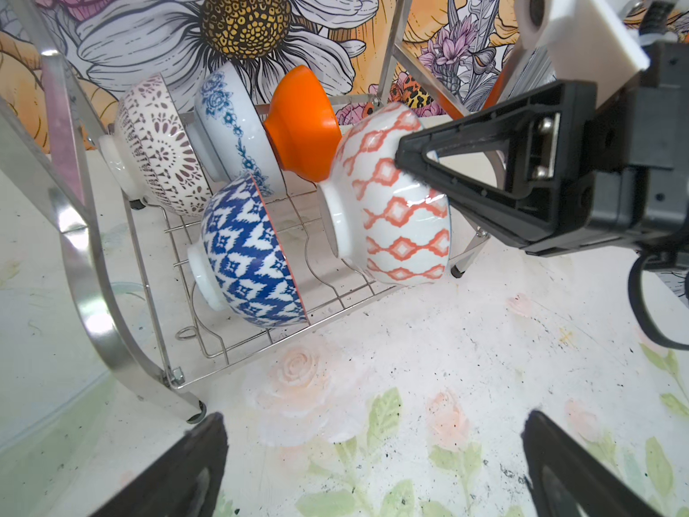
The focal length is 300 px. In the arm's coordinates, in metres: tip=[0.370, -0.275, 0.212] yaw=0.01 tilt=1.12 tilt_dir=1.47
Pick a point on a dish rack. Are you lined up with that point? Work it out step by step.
Dish rack: at (53, 183)
Where the gripper would land, going straight down: (319, 476)
Offset right in the image: about -0.143 m
Offset up in the image: about 0.091 m
Image right, in the arm's axes = (cos(yaw), sin(yaw)) = (cos(0.01), sin(0.01)) = (1.000, 0.010)
Image up, in the arm's axes = (-sin(yaw), cos(yaw)) = (-0.010, 1.000)
Move = offset right * image right + offset up * image up = -0.143 * (1.000, 0.010) + 0.091 * (-0.010, 1.000) = (-0.144, 0.090) m
Goal = tip + move = (0.370, -0.275) + (-0.144, 0.090) = (0.226, -0.185) m
Length of the move = sqrt((-0.144)^2 + 0.090^2) = 0.170 m
Lined up (within 0.02 m)? 0.170 >= 0.02, so no
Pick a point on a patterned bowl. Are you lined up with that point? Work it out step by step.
Patterned bowl: at (239, 265)
Where the gripper would land, going straight down: (319, 476)
Offset right in the image: about -0.068 m
Offset up in the image: about 0.090 m
Image right, in the arm's axes = (cos(yaw), sin(yaw)) = (cos(0.01), sin(0.01)) = (1.000, 0.010)
Image up, in the arm's axes = (-sin(yaw), cos(yaw)) = (-0.010, 1.000)
Move = offset right * image right + offset up * image up = -0.068 * (1.000, 0.010) + 0.090 * (-0.010, 1.000) = (-0.069, 0.089) m
Goal = tip + move = (0.370, -0.275) + (-0.069, 0.089) = (0.301, -0.186) m
Length of the move = sqrt((-0.069)^2 + 0.089^2) = 0.113 m
Lined up (within 0.02 m)? 0.113 >= 0.02, so no
